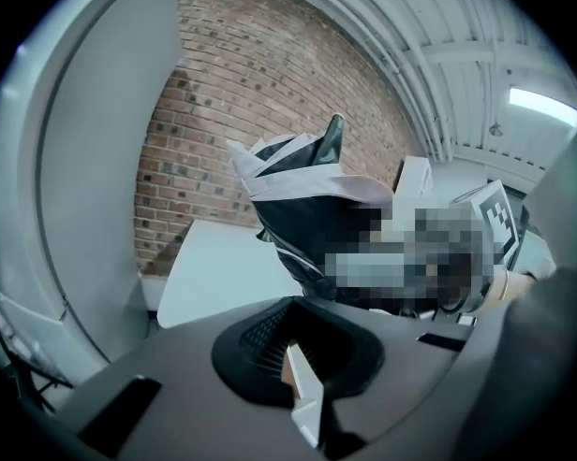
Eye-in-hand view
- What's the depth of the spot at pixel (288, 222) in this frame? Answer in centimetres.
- 9.9 centimetres
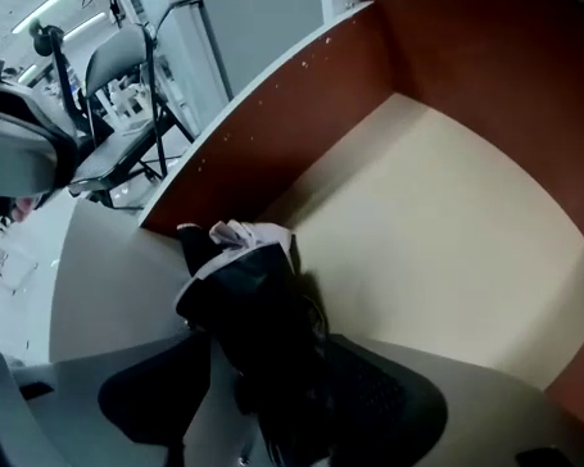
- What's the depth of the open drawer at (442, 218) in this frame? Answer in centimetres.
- 12.6 centimetres
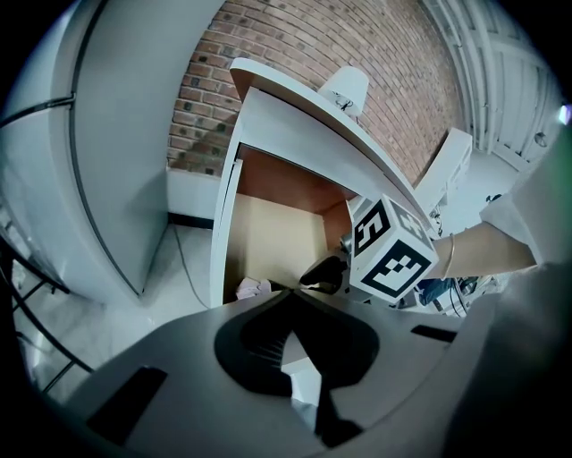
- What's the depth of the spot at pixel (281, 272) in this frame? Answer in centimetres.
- 28.4 centimetres
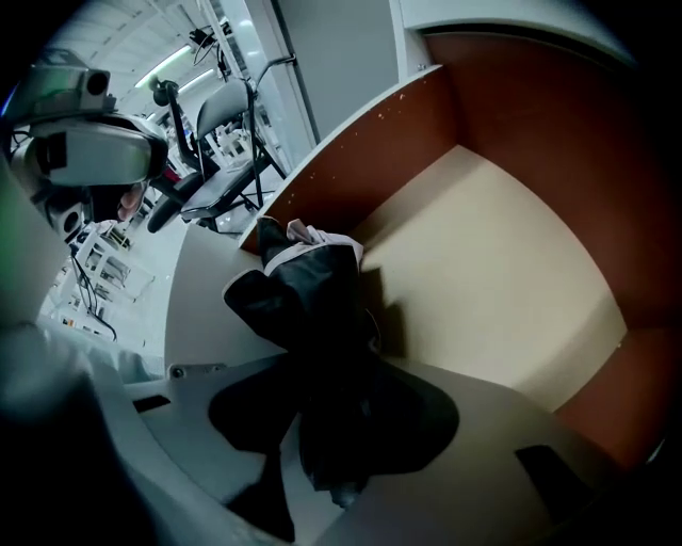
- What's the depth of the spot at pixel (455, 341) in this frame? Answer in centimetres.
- 11.1 centimetres
